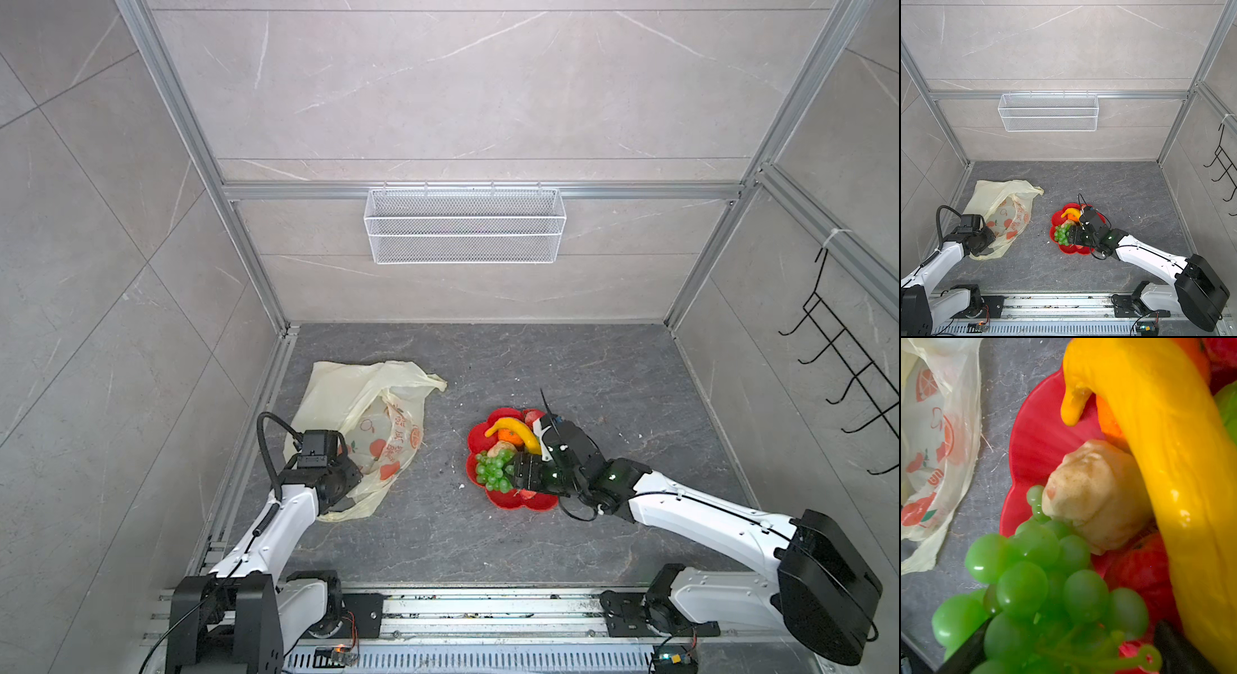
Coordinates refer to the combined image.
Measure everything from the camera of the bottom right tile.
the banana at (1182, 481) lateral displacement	Right: 0.03 m
